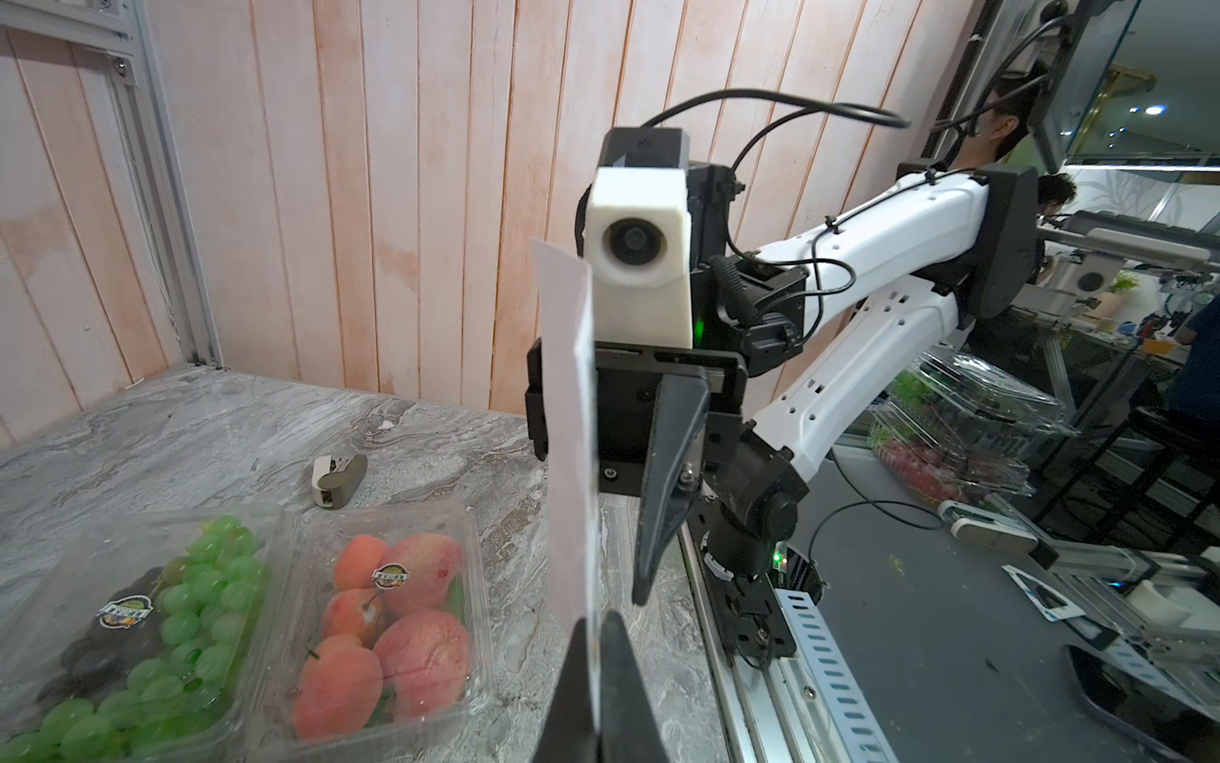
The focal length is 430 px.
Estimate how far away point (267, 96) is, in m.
0.538
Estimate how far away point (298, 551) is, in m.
0.331
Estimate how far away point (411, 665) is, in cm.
27.1
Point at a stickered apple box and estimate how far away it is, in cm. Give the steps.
Pixel: (379, 671)
Endpoints: (273, 637), (489, 626)
Size in pixels = sqrt((489 - 273)^2 + (637 - 626)^2) = 216 px
Real size: about 13.9 cm
Distance = focal length * real size / size in pixels = 430 * 13.9 / 216 = 27.7 cm
